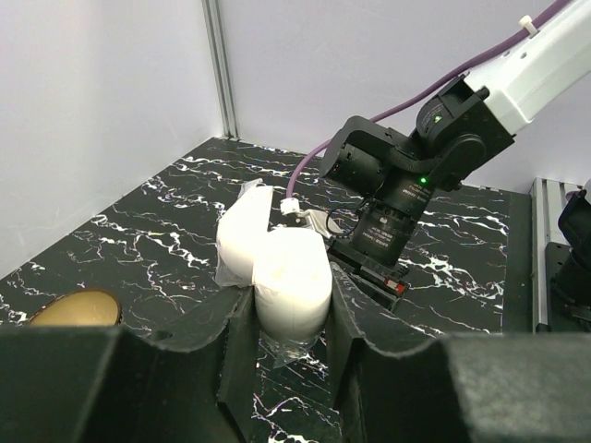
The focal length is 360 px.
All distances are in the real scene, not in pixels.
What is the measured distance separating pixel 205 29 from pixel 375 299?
29.68 inches

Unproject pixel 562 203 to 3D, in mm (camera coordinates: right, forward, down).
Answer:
(486, 650, -39)

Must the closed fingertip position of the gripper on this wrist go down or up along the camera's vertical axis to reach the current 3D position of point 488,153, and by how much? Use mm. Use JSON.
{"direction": "up", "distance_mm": 83}

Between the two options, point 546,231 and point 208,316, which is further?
point 546,231

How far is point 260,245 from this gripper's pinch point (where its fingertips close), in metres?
0.041

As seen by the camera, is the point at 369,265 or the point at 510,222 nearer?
the point at 369,265

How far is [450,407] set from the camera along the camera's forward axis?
1.28 inches

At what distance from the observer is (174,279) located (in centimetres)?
54.7

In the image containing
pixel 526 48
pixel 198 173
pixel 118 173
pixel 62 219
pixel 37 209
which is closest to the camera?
pixel 526 48

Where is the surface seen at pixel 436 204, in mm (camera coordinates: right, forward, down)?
(259, 666, -38)

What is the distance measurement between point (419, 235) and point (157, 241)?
44.5cm

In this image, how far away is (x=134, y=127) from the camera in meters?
0.720

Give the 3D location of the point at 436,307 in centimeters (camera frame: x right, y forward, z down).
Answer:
(18.8, 48.4, 11.2)

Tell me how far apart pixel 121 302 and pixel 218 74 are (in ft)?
2.005

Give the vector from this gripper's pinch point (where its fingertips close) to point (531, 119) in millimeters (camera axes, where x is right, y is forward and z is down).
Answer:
(203, 156, -110)

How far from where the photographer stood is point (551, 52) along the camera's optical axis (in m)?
0.279

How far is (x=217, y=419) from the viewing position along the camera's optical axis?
0.064 meters

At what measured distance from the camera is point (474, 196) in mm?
680

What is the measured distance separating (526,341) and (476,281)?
0.541 metres

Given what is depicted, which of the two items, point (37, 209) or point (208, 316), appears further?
point (37, 209)

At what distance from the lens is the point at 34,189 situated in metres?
0.577

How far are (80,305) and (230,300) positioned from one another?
0.446 meters

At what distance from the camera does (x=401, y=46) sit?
2.259 feet

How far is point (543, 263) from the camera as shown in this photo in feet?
1.736

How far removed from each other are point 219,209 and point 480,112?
0.490 m

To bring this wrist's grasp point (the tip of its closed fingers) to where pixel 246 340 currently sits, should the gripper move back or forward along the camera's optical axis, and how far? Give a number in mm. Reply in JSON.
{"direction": "back", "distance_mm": 74}

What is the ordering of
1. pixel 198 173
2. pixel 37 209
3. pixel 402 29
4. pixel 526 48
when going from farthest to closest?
pixel 198 173 → pixel 402 29 → pixel 37 209 → pixel 526 48
